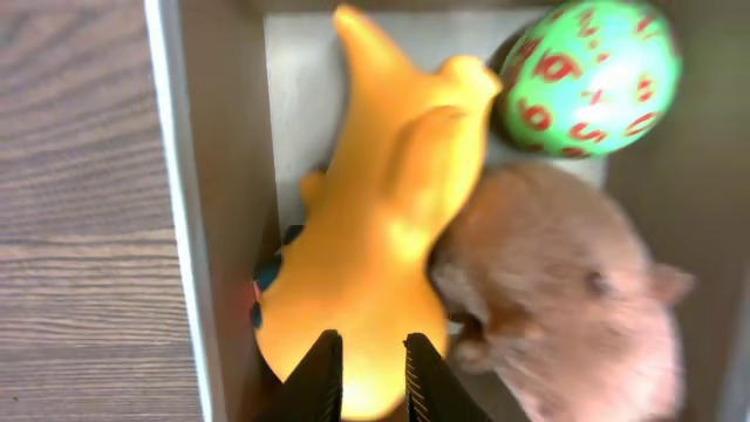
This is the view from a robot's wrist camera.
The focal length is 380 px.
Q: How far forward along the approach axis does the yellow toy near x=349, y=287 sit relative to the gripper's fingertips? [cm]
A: 4 cm.
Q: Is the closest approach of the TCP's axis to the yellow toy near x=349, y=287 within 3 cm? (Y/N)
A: Y.
